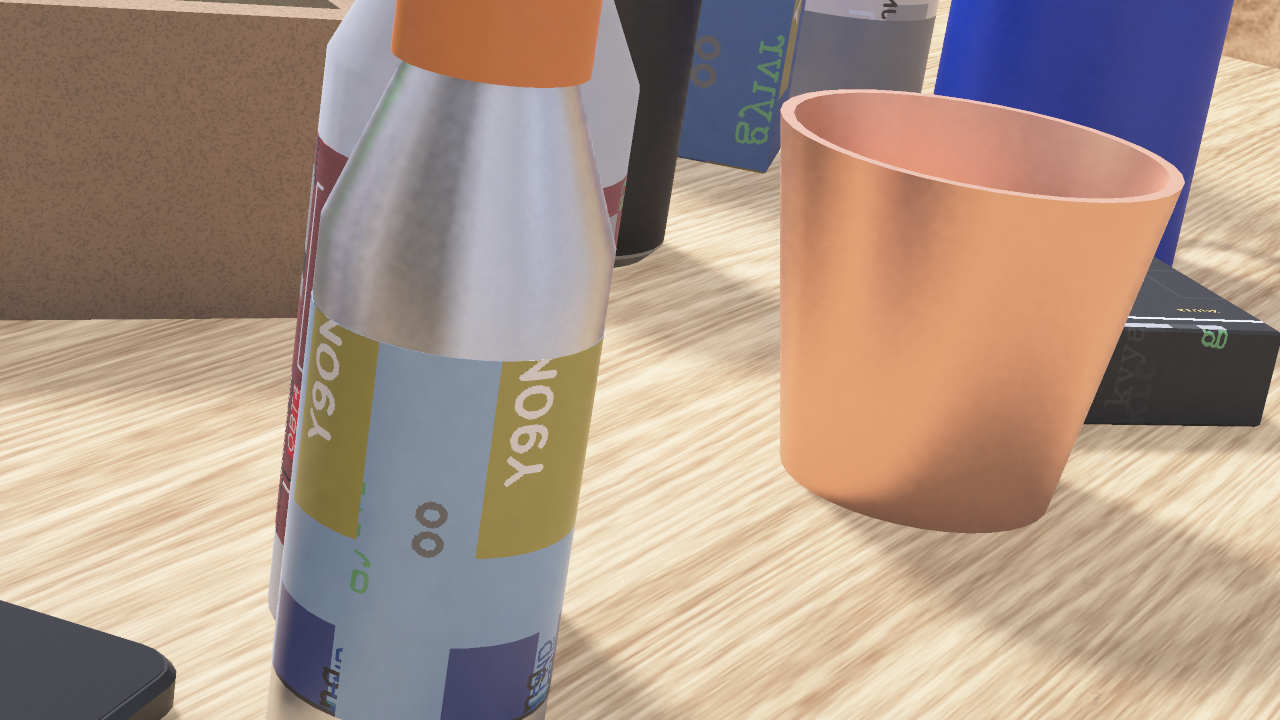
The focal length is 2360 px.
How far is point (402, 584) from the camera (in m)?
0.35
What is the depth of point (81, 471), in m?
0.47
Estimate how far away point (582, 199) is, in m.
0.35
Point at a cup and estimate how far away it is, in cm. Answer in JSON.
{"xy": [951, 298], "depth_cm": 48.5}
